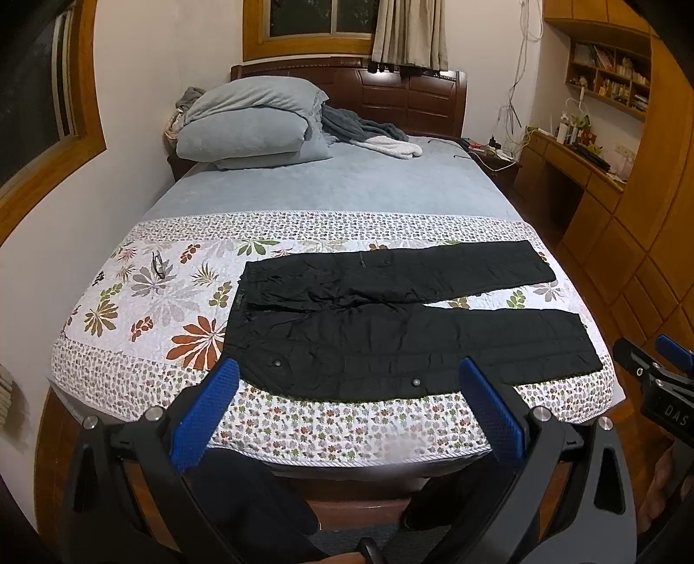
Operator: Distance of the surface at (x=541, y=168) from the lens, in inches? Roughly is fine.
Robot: Around 68 in
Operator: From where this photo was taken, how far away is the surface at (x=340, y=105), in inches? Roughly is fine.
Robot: Around 67 in
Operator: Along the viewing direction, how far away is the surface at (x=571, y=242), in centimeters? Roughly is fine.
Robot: Around 150 cm
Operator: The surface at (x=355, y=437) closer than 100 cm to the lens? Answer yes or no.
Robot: Yes
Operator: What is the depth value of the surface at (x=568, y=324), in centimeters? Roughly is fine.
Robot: Around 56 cm
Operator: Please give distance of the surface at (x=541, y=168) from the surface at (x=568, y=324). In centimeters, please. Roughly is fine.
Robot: Around 194 cm
